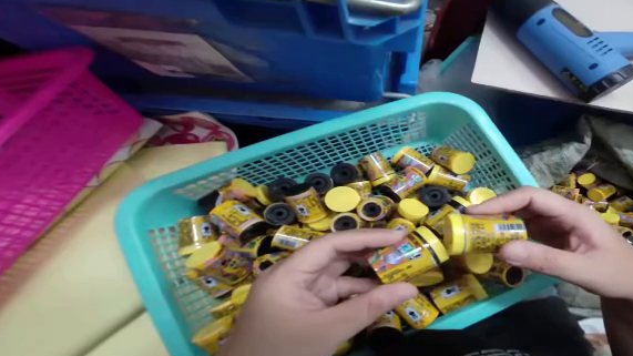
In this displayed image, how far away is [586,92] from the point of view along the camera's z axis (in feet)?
1.08

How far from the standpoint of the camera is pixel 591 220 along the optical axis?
17.3cm

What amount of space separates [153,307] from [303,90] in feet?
1.00

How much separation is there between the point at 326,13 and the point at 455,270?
297 millimetres

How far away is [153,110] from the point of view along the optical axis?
0.46m

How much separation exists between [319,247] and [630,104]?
1.505 ft

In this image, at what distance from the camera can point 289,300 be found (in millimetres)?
200

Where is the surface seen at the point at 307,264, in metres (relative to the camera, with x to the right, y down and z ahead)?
(-0.003, 0.062, 0.203)

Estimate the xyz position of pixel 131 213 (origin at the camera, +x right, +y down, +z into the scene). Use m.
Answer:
(-0.153, 0.039, 0.370)

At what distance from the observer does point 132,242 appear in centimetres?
36.7

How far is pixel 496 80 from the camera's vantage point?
0.39 meters

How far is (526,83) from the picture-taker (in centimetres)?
38.1

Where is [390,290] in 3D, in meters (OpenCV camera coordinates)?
(0.041, 0.083, 0.195)

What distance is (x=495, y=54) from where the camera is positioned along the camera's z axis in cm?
39.9

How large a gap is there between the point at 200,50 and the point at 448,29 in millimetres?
582

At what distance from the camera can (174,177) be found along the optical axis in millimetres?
372
